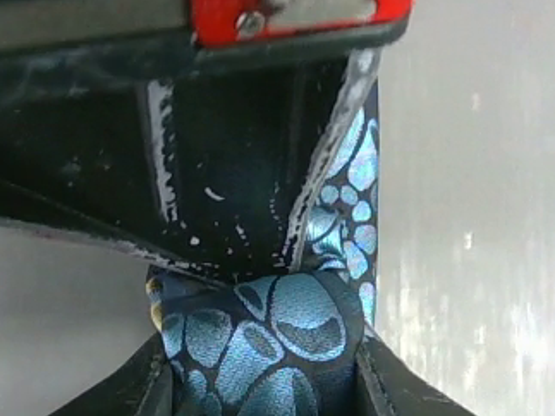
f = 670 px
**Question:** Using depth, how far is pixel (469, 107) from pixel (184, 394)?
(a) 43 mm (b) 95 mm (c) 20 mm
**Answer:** b

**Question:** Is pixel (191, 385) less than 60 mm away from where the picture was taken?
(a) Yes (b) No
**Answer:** b

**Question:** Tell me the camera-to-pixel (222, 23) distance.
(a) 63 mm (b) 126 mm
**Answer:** a

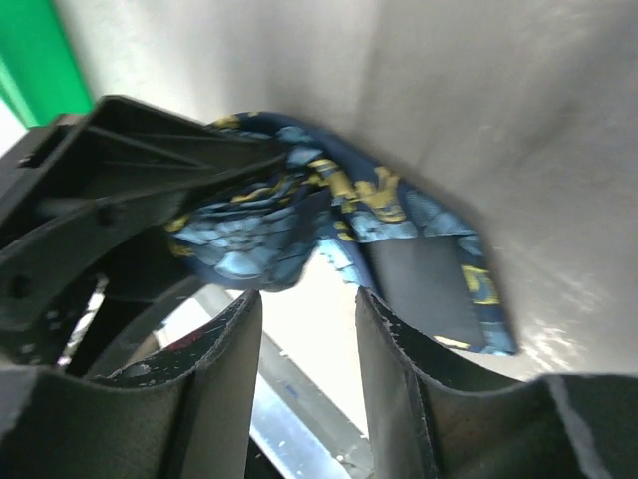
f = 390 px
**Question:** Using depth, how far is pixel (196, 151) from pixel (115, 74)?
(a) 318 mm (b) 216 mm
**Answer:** b

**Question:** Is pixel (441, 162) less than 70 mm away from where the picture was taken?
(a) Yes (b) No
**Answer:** b

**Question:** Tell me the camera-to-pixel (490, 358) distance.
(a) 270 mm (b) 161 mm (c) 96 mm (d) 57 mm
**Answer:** b

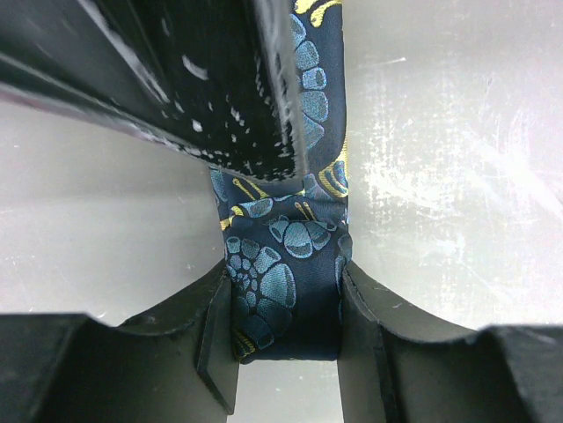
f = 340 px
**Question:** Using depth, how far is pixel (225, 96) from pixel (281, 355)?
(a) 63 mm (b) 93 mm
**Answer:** b

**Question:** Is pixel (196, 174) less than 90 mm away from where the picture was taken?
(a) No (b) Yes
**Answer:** a

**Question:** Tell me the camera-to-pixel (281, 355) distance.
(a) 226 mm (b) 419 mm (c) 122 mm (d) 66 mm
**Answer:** c

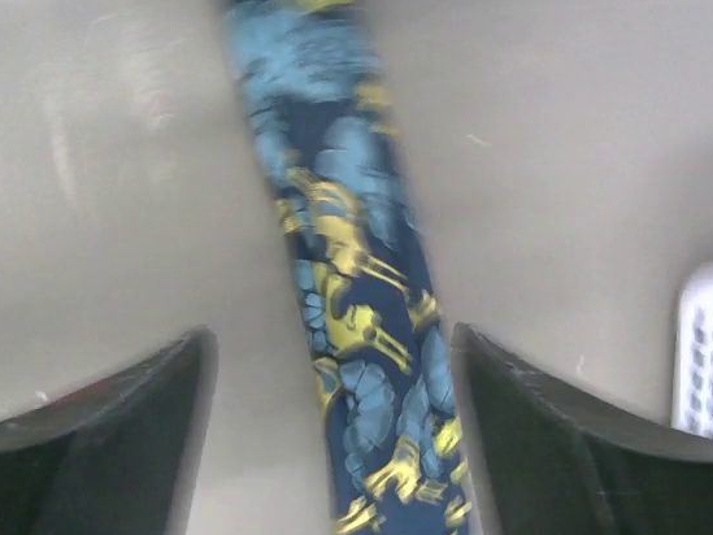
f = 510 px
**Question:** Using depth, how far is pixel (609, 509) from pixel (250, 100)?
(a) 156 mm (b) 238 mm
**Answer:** a

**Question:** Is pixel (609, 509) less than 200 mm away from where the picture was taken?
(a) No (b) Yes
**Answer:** b

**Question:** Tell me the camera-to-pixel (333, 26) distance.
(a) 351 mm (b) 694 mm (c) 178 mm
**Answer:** c

